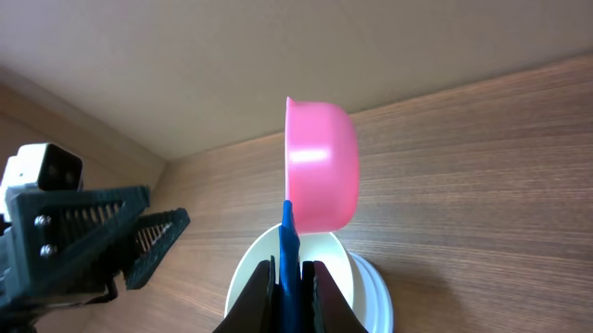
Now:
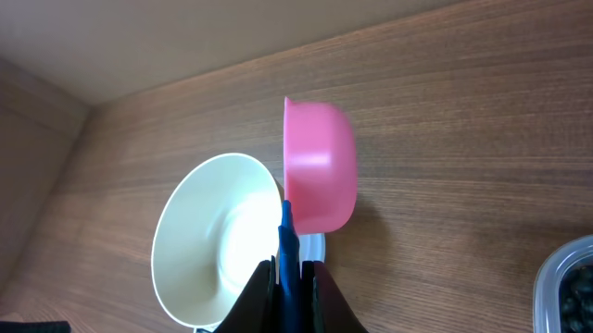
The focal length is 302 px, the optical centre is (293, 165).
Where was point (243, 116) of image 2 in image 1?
hidden
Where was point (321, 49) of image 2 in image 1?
[381, 115]
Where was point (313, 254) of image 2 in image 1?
[381, 324]
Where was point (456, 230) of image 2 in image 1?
[540, 312]
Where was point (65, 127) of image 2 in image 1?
[145, 180]
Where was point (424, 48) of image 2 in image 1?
[487, 116]
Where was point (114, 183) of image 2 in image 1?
[184, 234]
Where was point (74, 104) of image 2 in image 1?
[154, 159]
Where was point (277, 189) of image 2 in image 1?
[347, 258]
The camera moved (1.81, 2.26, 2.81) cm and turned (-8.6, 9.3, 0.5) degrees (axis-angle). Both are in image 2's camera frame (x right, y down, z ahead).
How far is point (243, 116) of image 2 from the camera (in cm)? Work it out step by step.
In image 1: hidden, so can't triangulate
Depth ~ 49.9 cm
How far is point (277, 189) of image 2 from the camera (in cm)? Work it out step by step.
In image 1: (347, 258)
Lens distortion: small
Corrected for the turn = (347, 258) rotated by (8.6, -9.3, -0.5) degrees = (297, 209)
Disparity in x = 297 - 277 = 20 px
Pixels from centre = 297 - 293 = 4 px
Depth = (focal length * move right - pixels from centre * move ahead) / disparity = (302 * 1.81 - 4 * 2.81) / 20 = (546.62 - 11.24) / 20 = 535.38 / 20 = 26.8 cm
